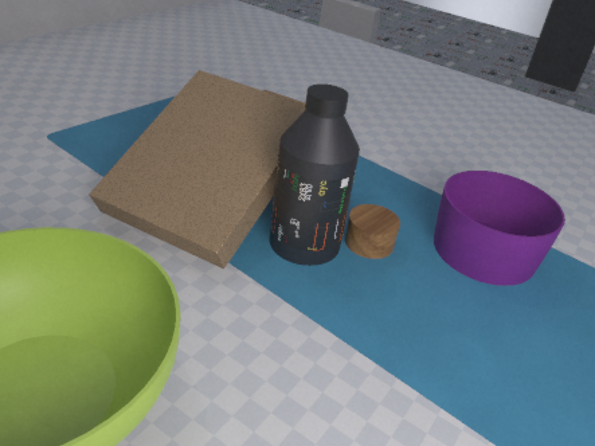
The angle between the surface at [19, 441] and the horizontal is 0 deg.
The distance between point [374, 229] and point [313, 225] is 6 centimetres.
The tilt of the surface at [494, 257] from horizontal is 85 deg.
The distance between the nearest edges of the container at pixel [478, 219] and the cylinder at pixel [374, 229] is 3 centimetres.
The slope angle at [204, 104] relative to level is 24 deg.
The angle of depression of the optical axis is 36 deg.
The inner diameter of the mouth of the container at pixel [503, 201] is 10 centimetres.
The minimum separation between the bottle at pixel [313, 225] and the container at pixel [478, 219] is 8 centimetres.
